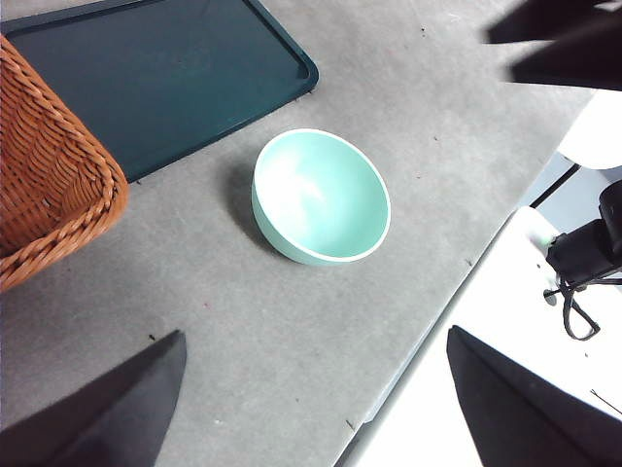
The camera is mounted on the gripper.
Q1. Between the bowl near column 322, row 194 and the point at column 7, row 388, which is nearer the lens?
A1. The point at column 7, row 388 is in front.

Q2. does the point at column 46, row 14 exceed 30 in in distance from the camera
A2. no

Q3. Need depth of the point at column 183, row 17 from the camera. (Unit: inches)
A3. Depth: 17.3 in.

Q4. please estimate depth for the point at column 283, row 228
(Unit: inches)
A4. Around 15.3 in.

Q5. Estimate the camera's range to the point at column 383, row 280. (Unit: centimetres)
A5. The camera is 41.0 cm from the point at column 383, row 280.

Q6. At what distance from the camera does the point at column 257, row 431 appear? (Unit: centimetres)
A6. 30.7 cm or so.

